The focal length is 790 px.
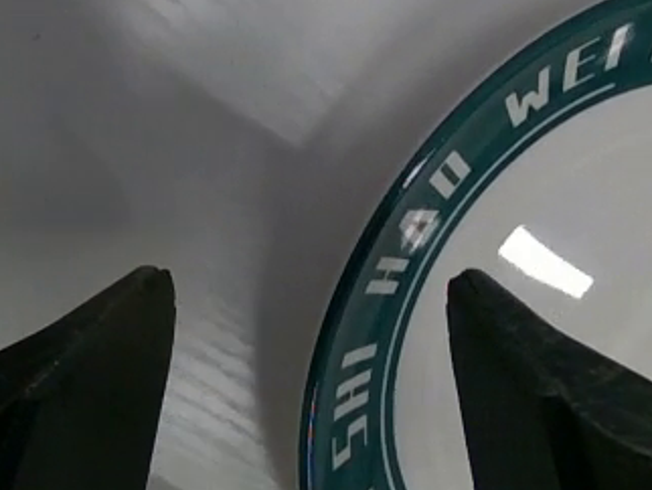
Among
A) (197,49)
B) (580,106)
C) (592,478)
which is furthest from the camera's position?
(580,106)

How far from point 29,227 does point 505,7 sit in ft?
0.363

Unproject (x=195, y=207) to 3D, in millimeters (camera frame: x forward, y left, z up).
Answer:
(165, 27, 8)

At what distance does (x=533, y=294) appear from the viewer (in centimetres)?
19.3

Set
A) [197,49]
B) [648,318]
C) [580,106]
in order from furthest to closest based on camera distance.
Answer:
[648,318]
[580,106]
[197,49]

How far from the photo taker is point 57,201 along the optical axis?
15.7 cm

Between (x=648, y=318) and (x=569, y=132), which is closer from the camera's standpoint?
(x=569, y=132)

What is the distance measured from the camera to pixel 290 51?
0.161 metres

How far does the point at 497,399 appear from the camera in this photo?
10.6 cm

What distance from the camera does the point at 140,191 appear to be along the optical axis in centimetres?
16.1

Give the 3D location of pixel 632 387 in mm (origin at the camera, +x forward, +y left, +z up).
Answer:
(87, -34, -16)

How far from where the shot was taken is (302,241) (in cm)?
17.4

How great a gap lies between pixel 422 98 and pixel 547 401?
10.2 centimetres

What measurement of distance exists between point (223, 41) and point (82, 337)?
0.074 metres

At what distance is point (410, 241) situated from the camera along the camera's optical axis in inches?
6.65

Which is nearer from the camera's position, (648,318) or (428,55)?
(428,55)

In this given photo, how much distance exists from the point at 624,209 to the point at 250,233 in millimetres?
93

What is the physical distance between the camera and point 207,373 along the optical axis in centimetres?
17.8

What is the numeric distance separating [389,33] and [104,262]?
3.00 inches

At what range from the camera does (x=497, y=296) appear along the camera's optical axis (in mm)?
122

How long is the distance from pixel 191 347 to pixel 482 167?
7.5 cm

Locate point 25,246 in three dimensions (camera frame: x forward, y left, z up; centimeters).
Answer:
(15.8, 5.9, 0.0)

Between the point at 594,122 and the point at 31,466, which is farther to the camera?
the point at 594,122
